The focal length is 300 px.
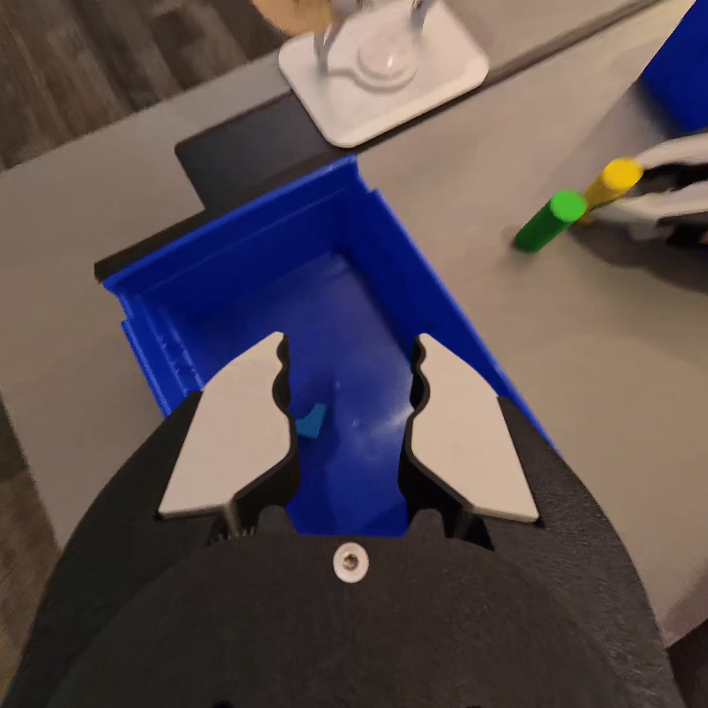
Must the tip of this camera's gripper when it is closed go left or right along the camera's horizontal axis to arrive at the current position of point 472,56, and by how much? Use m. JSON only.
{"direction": "right", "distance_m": 0.149}

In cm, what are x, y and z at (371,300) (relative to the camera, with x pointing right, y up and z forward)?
(1.8, 5.7, 31.8)

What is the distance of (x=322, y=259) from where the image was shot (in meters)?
0.326

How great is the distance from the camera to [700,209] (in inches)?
10.06

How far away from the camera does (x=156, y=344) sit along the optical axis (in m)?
0.227

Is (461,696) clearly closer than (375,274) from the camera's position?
Yes

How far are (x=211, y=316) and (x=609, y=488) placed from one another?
0.433 metres

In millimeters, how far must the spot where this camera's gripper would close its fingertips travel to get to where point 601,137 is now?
443

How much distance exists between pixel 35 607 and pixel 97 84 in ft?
6.318

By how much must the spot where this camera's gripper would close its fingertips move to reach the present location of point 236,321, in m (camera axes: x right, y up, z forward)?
(-0.123, 0.026, 0.168)

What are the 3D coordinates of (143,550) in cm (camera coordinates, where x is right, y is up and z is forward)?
(-3.8, -3.5, 5.4)

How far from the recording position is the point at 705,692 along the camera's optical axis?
0.311 m

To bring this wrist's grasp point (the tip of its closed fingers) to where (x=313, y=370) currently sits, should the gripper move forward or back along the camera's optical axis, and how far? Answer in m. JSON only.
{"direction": "forward", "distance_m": 0.161}

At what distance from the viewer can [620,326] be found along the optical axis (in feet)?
1.037

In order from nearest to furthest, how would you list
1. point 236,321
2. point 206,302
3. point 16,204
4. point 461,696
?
1. point 461,696
2. point 206,302
3. point 236,321
4. point 16,204

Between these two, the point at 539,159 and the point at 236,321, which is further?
the point at 539,159

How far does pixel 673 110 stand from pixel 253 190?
510 mm

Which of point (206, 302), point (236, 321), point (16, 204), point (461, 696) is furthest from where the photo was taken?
point (16, 204)

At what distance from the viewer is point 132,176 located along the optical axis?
1.124 feet

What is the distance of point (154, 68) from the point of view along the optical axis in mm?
1243

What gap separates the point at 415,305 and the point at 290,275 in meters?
0.144

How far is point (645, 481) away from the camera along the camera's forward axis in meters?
0.290

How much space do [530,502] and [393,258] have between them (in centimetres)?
22.1

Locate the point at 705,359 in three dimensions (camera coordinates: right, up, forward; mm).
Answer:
(367, -6, 310)

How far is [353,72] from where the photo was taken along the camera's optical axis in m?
0.360

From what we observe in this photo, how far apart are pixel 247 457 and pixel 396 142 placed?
0.402 m

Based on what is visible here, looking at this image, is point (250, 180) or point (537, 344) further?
point (250, 180)
